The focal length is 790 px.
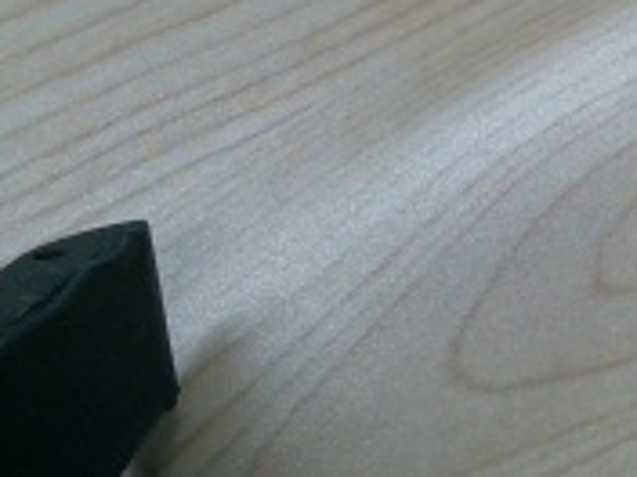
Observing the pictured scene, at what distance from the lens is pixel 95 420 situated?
0.251 feet

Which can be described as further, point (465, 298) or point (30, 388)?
point (465, 298)

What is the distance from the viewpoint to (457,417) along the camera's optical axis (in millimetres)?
89

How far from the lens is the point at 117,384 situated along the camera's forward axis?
0.261 ft

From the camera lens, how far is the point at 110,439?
7.8 centimetres

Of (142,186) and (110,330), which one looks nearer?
(110,330)

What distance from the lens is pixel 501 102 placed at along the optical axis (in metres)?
0.106

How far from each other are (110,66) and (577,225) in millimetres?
68

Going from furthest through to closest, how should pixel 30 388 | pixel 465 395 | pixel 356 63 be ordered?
pixel 356 63 > pixel 465 395 > pixel 30 388

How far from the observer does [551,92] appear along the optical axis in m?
0.105

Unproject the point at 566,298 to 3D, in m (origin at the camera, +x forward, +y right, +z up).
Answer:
(0.093, 0.030, -0.007)

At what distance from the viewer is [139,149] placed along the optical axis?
11.2 cm

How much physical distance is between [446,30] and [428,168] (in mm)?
22

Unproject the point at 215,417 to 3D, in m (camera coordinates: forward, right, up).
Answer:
(0.095, -0.011, -0.021)

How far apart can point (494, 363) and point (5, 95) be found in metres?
0.076

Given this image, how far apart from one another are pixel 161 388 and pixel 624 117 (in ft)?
0.222

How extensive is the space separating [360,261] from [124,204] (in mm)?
32

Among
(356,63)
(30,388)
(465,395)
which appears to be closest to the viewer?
(30,388)

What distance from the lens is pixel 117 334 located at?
80mm

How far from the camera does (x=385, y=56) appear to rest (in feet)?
0.368

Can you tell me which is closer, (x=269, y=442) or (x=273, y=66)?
(x=269, y=442)

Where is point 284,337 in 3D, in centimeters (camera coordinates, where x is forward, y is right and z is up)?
(9.7, -0.4, -1.2)
